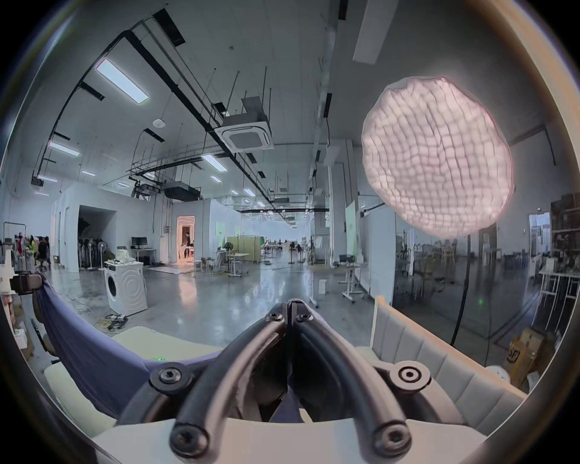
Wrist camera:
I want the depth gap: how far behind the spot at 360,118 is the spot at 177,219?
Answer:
~211 cm.
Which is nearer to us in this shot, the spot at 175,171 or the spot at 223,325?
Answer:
The spot at 223,325.
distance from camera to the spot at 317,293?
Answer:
~365 cm.
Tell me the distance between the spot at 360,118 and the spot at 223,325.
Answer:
~663 cm.
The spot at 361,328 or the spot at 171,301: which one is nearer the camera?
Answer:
The spot at 361,328.
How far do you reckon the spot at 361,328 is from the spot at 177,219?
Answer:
~795 cm.
